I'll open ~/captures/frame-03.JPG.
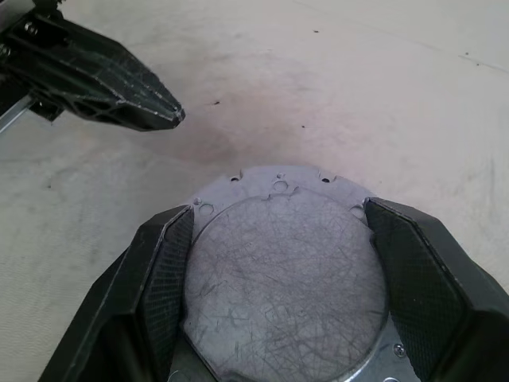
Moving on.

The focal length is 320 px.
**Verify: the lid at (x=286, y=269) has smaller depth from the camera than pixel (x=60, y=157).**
Yes

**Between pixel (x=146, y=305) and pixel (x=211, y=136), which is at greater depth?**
Pixel (x=211, y=136)

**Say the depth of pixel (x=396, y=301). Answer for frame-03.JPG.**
7.6 centimeters

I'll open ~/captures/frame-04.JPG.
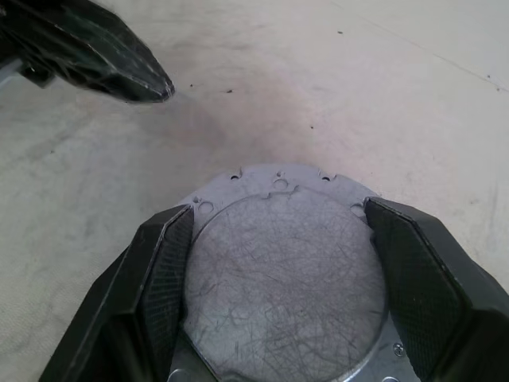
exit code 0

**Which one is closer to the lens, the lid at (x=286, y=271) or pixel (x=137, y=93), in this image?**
The lid at (x=286, y=271)

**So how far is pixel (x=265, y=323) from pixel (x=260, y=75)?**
12.8 centimeters

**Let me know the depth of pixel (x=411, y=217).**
7.5 centimeters

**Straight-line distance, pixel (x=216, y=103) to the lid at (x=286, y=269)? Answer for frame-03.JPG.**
10.1 centimeters

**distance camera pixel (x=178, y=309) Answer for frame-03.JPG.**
7.7 centimeters

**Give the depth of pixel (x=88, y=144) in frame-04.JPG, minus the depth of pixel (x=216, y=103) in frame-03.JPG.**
-2.9 centimeters

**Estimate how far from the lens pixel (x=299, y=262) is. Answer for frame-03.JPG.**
8.5 centimeters

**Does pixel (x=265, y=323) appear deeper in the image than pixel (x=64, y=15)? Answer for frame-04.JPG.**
No

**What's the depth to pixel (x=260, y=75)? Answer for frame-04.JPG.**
16.4 centimeters

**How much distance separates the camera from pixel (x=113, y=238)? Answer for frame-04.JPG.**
9.2 centimeters

